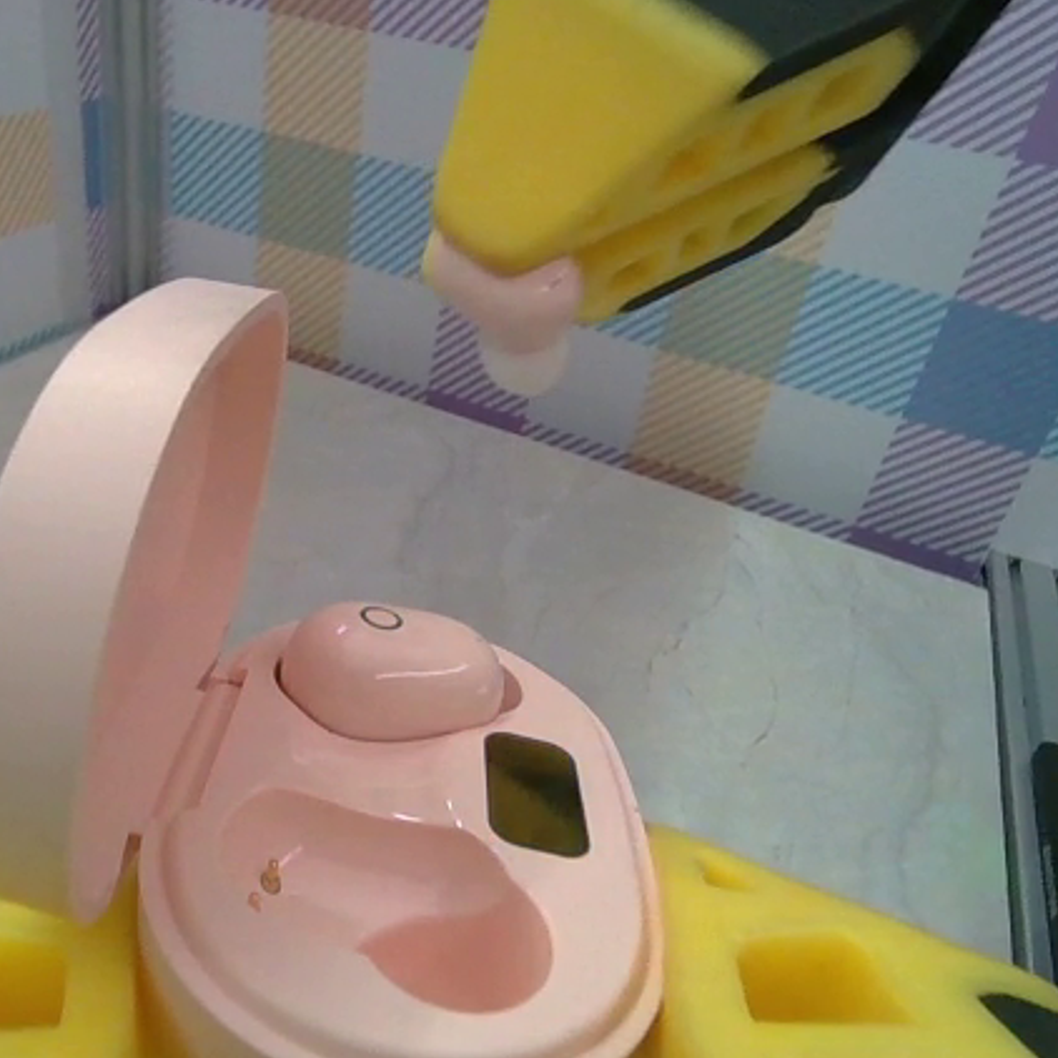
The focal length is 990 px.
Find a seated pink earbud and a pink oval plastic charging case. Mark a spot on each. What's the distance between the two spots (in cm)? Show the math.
Seated pink earbud: pixel (384, 673), depth ≈ 9.3 cm
Pink oval plastic charging case: pixel (404, 928), depth ≈ 7.6 cm
Gap across the image ≈ 1.7 cm
Depth gap = 9.3 - 7.6 = 1.7 cm
Distance = sqrt(gap across the image^2 + depth gap^2) = sqrt(1.7^2 + 1.7^2) = 2.4 cm
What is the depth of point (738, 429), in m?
0.737
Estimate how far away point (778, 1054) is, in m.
0.062
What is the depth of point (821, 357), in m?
0.688
